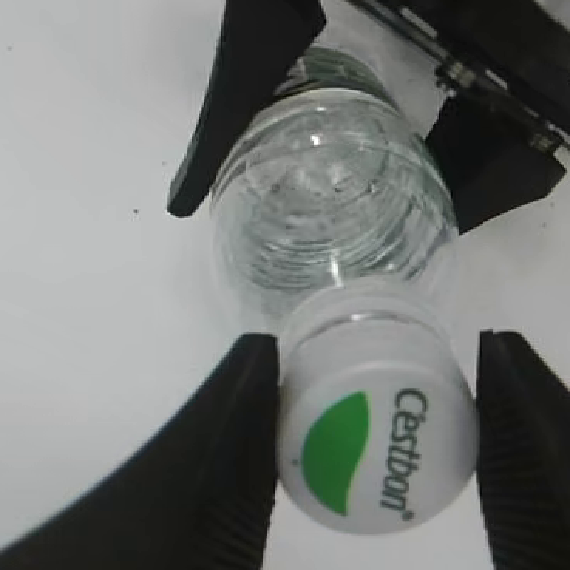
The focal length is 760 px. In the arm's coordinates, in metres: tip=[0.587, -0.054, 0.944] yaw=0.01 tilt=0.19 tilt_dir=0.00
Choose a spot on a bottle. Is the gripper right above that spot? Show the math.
Bottle: pixel (331, 203)
Spot straight below the gripper: (381, 394)
Gap right in the picture ≈ 0.002 m
Gap up in the picture ≈ 0.007 m
Picture right, in the arm's axes = (cos(yaw), sin(yaw)) = (cos(0.01), sin(0.01)) = (1.000, 0.010)
Picture up, in the arm's axes = (-sin(yaw), cos(yaw)) = (-0.010, 1.000)
Move = gap right × picture right + gap up × picture up = 0.002 × (1.000, 0.010) + 0.007 × (-0.010, 1.000) = (0.002, 0.007) m
Target = tip + move = (0.587, -0.054) + (0.002, 0.007) = (0.589, -0.047) m
Distance to move = √(0.002² + 0.007²) = 0.007 m
Lined up (within 0.02 m)? 0.007 < 0.02, so yes
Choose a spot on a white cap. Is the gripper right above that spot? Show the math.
White cap: pixel (374, 445)
Spot straight below the gripper: (381, 394)
Gap right in the picture ≈ -0.002 m
Gap up in the picture ≈ -0.004 m
Picture right, in the arm's axes = (cos(yaw), sin(yaw)) = (cos(0.01), sin(0.01)) = (1.000, 0.010)
Picture up, in the arm's axes = (-sin(yaw), cos(yaw)) = (-0.010, 1.000)
Move = gap right × picture right + gap up × picture up = -0.002 × (1.000, 0.010) + (-0.004) × (-0.010, 1.000) = (-0.002, -0.004) m
Target = tip + move = (0.587, -0.054) + (-0.002, -0.004) = (0.585, -0.058) m
Distance to move = √((-0.002)² + (-0.004)²) = 0.004 m
Lined up (within 0.02 m)? 0.004 < 0.02, so yes
